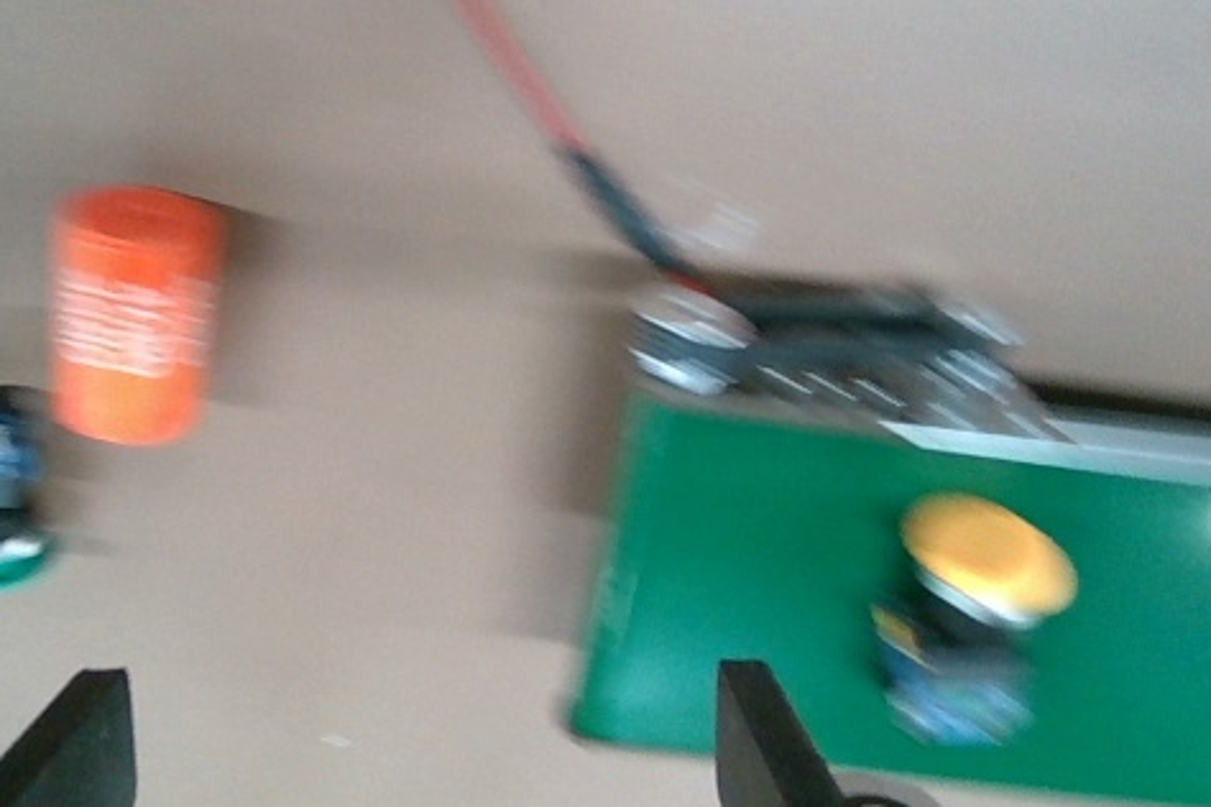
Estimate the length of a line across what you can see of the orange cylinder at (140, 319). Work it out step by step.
Physical size ≈ 9.0 cm
Endpoints: (140, 187), (140, 445)
Apparent size = 445 - 187 = 258 px
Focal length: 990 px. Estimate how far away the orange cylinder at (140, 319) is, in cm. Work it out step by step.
Depth = focal length · physical size / apparent size = 990 · 9.0 / 258 = 34.5 cm
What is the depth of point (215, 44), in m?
0.324
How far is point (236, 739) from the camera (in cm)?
47.5
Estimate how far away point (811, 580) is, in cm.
32.8
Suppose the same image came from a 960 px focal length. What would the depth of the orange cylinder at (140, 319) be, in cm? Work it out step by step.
Depth = focal length · physical size / apparent size = 960 · 9.0 / 258 = 33.5 cm
